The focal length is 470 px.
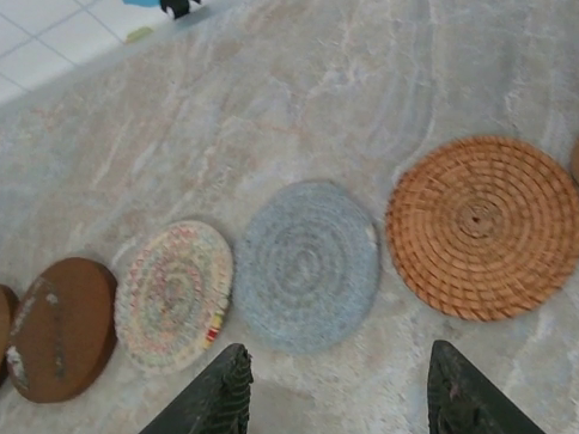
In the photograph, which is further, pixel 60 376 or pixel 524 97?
pixel 60 376

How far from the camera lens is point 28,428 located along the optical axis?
14.73 inches

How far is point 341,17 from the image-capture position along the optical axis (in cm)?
35.6

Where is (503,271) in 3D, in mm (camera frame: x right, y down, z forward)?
(113, 29, 240)

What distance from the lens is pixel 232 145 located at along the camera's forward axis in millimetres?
367

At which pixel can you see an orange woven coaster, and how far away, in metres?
[486, 227], 0.251 metres

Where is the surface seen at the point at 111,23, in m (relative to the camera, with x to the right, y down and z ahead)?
(-0.183, -0.201, 0.491)

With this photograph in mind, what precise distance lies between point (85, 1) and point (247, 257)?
32.8cm

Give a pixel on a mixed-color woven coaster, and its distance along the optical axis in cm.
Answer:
[175, 294], 33.8 cm

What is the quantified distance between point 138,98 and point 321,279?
26.6 cm

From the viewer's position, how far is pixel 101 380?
1.165 ft

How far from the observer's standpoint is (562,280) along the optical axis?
225mm

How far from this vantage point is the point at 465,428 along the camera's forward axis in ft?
0.227

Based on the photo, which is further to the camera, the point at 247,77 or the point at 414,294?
the point at 247,77

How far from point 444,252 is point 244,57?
9.42 inches

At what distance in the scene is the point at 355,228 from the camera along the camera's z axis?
288 mm

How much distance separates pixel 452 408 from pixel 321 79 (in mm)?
302

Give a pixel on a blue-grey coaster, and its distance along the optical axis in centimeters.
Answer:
[306, 263], 29.7 centimeters

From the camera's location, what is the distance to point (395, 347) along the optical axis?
0.261m

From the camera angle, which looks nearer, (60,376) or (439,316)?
(439,316)
